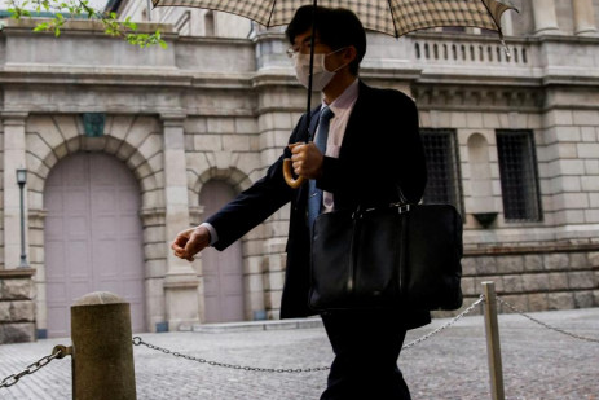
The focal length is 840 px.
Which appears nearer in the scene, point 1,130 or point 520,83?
point 1,130

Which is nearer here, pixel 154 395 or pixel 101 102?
pixel 154 395

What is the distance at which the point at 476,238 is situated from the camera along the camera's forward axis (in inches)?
963

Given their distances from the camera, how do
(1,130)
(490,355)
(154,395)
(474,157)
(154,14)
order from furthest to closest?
(154,14) → (474,157) → (1,130) → (154,395) → (490,355)

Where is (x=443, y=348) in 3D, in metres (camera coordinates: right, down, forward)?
(2.14, 2.24, 12.96)

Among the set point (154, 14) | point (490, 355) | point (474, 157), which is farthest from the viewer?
point (154, 14)

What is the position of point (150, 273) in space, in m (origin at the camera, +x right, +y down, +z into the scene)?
(-3.83, 1.89, 21.33)

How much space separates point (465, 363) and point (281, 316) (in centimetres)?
809

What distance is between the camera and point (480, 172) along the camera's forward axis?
25051 mm

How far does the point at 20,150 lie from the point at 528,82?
579 inches

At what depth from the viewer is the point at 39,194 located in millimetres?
20363

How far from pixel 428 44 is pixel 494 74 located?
2.13m

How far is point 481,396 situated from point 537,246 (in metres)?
14.2

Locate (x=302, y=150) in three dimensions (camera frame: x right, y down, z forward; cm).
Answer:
(1, -16, 280)

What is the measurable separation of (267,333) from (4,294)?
5.59 metres

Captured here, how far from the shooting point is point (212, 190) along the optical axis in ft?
74.9

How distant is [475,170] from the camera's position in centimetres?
2500

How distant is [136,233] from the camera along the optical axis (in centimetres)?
2165

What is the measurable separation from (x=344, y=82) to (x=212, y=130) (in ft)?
62.7

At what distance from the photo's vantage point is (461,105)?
24.8 meters

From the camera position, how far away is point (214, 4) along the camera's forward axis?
14.1 ft

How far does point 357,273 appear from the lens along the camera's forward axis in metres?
2.86

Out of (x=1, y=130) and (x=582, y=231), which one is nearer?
(x=1, y=130)
